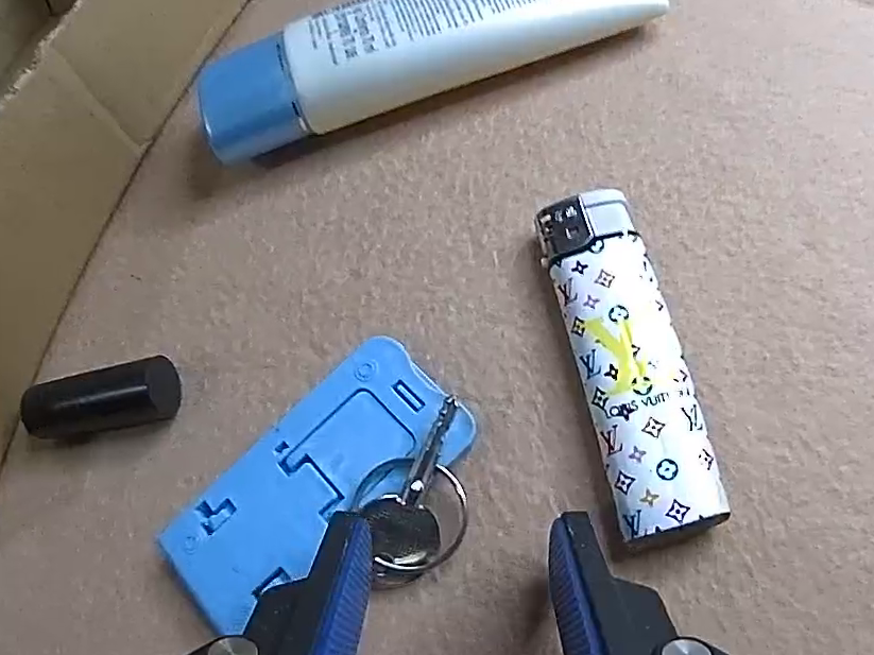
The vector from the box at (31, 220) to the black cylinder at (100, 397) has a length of 0.06 meters.
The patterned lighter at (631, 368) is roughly 0.02 meters across.
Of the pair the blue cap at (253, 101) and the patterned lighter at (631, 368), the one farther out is the blue cap.
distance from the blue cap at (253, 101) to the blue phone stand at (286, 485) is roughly 0.11 meters
